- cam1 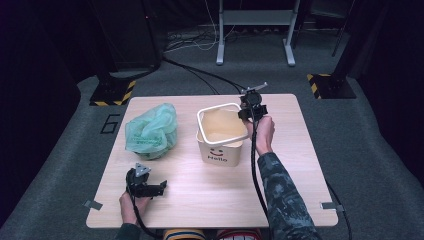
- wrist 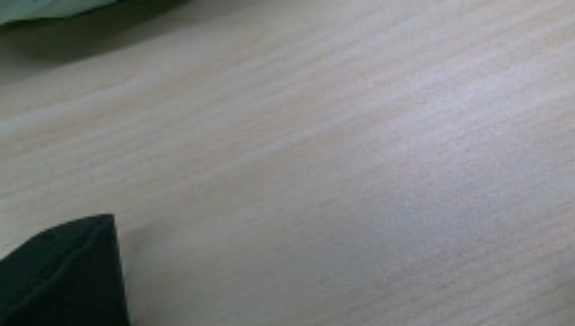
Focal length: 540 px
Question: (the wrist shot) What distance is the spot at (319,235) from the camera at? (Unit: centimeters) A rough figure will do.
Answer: 11 centimeters

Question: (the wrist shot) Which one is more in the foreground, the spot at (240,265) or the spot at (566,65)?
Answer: the spot at (240,265)

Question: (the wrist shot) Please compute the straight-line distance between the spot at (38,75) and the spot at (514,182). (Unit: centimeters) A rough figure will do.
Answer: 11 centimeters

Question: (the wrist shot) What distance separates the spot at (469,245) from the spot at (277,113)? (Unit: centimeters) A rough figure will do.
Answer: 5 centimeters

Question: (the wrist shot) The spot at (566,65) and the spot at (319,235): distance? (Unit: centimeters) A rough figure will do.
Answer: 7 centimeters

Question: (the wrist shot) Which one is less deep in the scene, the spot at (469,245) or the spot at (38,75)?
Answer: the spot at (469,245)

